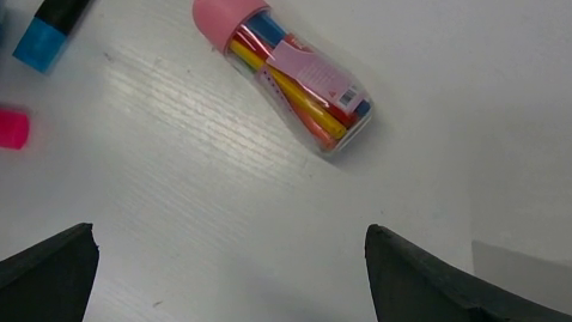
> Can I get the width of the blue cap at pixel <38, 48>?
2.5cm
